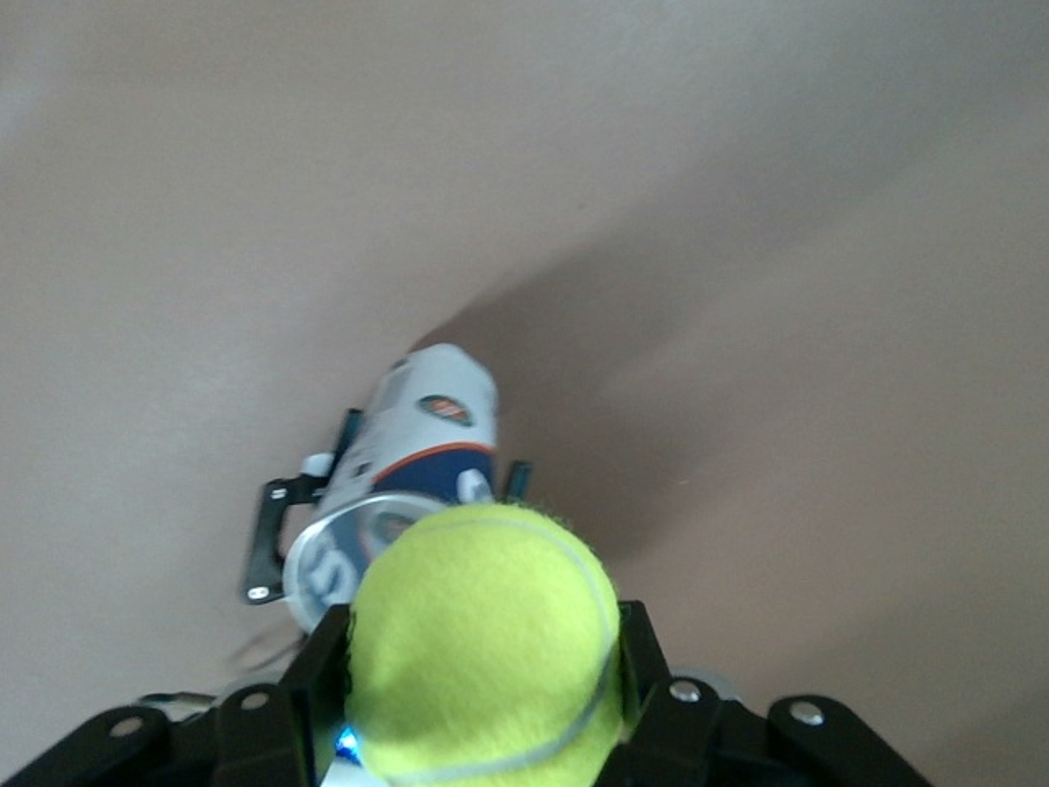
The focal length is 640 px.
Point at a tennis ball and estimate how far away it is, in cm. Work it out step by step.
Location: (485, 623)
Opposite edges: (349, 645), (617, 645)
Apparent size = 617 − 349 = 268 px
Physical size ≈ 5.8 cm
Depth = focal length × physical size ÷ apparent size = 640 × 5.8 ÷ 268 = 13.9 cm
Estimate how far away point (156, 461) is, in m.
0.456
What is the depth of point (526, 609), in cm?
13.4
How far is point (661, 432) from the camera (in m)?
0.440
